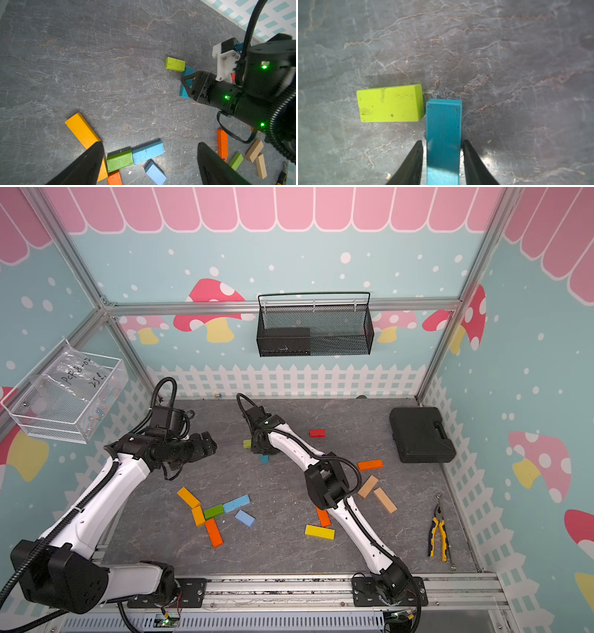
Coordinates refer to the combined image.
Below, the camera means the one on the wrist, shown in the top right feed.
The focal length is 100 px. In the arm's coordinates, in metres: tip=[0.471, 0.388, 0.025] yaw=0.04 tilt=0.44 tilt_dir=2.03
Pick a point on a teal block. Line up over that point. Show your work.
Teal block: at (443, 128)
Going straight down, the gripper lands at: (444, 148)
Error right in the image ≈ 0.001 m
Error up in the image ≈ 0.022 m
Image right, in the arm's axes = (cos(yaw), sin(yaw)) = (cos(0.04), sin(0.04)) = (0.999, 0.040)
Image up, in the arm's axes = (-sin(yaw), cos(yaw)) = (-0.040, 0.999)
Move = error right × image right + error up × image up = 0.001 × (0.999, 0.040) + 0.022 × (-0.040, 0.999) = (0.000, 0.022) m
New position = tip + move = (0.471, 0.388) + (0.000, 0.022) = (0.471, 0.410) m
Length of the move = √(0.000² + 0.022²) = 0.022 m
Lined up before moving (within 0.02 m)? 0.022 ≥ 0.02, so no
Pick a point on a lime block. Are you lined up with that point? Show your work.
Lime block: at (390, 104)
Going straight down, the gripper lands at: (444, 148)
Error right in the image ≈ -0.048 m
Error up in the image ≈ 0.038 m
Image right, in the arm's axes = (cos(yaw), sin(yaw)) = (cos(0.04), sin(0.04)) = (0.999, 0.040)
Image up, in the arm's axes = (-sin(yaw), cos(yaw)) = (-0.040, 0.999)
Move = error right × image right + error up × image up = -0.048 × (0.999, 0.040) + 0.038 × (-0.040, 0.999) = (-0.049, 0.036) m
New position = tip + move = (0.471, 0.388) + (-0.049, 0.036) = (0.422, 0.424) m
Length of the move = √((-0.049)² + 0.036²) = 0.061 m
Lined up (within 0.02 m)? 0.061 ≥ 0.02, so no
